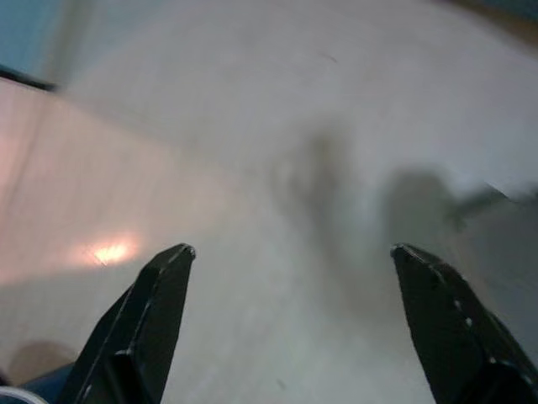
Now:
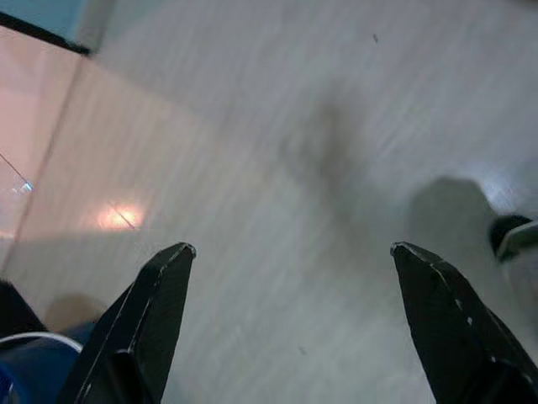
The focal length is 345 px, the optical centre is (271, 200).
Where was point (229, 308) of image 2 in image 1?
[205, 344]
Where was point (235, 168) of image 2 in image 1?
[205, 196]
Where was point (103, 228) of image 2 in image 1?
[74, 267]
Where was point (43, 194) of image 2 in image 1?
[8, 235]
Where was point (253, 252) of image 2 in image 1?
[227, 281]
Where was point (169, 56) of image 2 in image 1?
[135, 89]
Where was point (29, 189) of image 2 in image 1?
out of view
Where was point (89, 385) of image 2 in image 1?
on the gripper
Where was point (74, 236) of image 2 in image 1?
[41, 278]
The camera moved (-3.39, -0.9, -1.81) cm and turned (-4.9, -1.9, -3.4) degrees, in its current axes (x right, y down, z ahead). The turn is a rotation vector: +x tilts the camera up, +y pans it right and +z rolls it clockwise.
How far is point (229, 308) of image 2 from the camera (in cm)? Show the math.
Same point in image 1: (205, 344)
Lens distortion: small
Corrected for the turn = (205, 344) rotated by (4.9, 1.9, 3.4) degrees = (211, 306)
Parallax in x = 211 - 229 = -18 px
Pixels from centre = 211 - 271 = -60 px
Depth = (focal length * move right - pixels from centre * move ahead) / parallax = (345 * (-3.39) - (-60) * (-1.81)) / (-18) = (-1169.55 - 108.6) / (-18) = -1278.15 / (-18) = 71.0 cm
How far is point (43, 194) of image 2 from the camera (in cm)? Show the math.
Same point in image 1: (8, 235)
Lens distortion: small
Corrected for the turn = (8, 235) rotated by (4.9, 1.9, 3.4) degrees = (26, 190)
Parallax in x = 26 - 43 = -17 px
Pixels from centre = 26 - 271 = -245 px
Depth = (focal length * move right - pixels from centre * move ahead) / parallax = (345 * (-3.39) - (-245) * (-1.81)) / (-17) = (-1169.55 - 443.45) / (-17) = -1613 / (-17) = 94.9 cm
